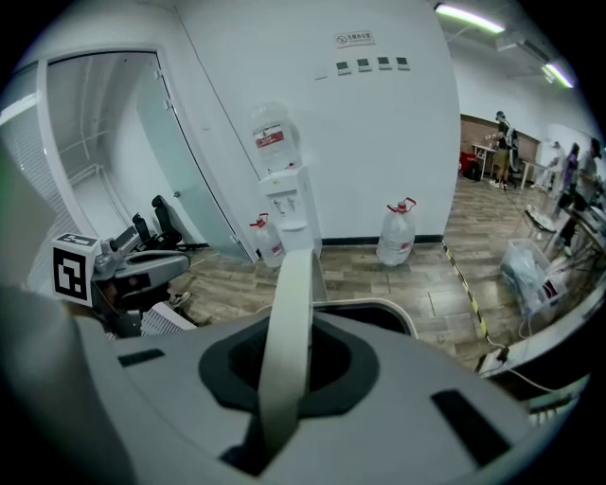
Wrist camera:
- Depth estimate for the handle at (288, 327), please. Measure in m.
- 0.072 m.
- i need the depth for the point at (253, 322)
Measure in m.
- 0.076 m.
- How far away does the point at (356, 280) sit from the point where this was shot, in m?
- 1.036 m.
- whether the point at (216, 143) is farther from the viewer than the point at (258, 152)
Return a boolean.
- True
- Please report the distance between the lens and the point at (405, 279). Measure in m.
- 0.907 m.
